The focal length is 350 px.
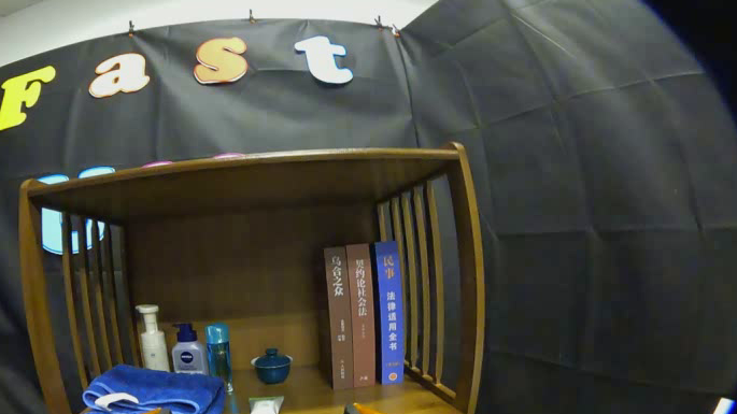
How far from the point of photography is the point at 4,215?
0.723m

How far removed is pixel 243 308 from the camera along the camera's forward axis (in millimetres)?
642

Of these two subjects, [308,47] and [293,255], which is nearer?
[293,255]

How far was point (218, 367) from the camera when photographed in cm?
49.3

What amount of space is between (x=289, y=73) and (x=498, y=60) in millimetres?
777

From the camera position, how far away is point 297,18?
1.426 m

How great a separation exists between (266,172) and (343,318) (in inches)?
11.36

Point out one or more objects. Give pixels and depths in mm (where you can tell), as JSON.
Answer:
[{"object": "little dark blue lidded bowl", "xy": [271, 366], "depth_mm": 528}, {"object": "small dark blue bottle", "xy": [188, 352], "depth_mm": 503}, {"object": "soft blue folded towel", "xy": [153, 400], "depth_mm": 308}, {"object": "wooden cabinet", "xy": [250, 194]}]

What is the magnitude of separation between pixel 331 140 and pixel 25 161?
1126 mm

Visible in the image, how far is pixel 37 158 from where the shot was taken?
0.833 meters

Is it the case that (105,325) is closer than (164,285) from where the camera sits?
Yes

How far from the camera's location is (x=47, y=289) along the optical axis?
2.396 feet

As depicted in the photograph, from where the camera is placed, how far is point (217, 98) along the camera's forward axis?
1137mm

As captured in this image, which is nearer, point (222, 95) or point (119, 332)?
point (119, 332)

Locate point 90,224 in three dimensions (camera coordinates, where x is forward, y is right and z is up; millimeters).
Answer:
(481, -479, -14)

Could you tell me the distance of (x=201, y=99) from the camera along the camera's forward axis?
111.6 centimetres

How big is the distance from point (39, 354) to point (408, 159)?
530mm

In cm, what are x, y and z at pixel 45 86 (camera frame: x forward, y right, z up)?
(92.3, -121.6, 68.7)
